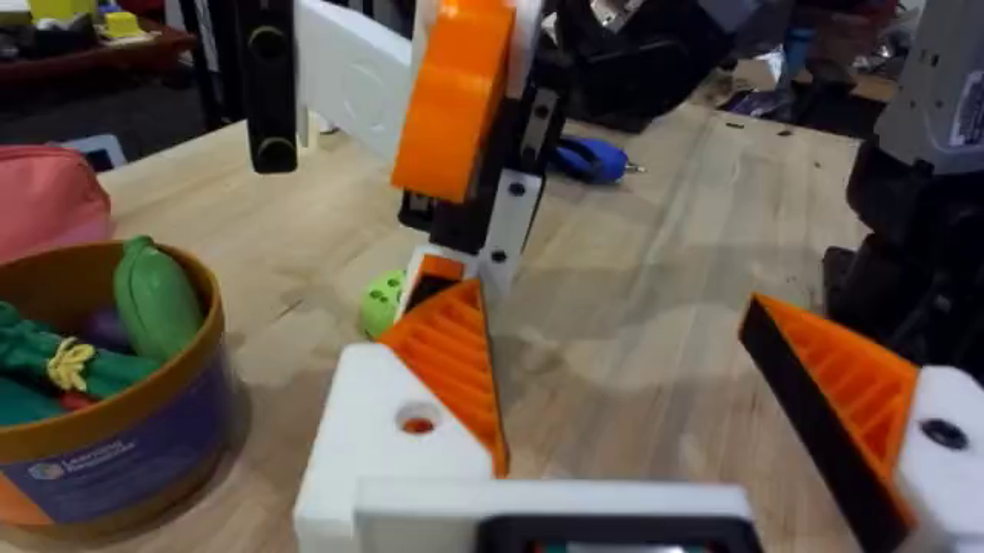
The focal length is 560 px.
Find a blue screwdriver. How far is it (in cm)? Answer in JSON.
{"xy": [592, 158], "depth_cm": 62.5}
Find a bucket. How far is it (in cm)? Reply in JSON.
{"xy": [108, 415], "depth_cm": 23.1}
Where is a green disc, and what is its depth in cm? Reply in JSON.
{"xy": [382, 301], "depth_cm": 41.4}
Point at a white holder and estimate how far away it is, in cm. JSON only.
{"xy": [377, 452], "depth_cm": 12.3}
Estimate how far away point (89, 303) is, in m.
0.33
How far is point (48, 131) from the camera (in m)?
2.74
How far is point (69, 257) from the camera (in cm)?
31.5
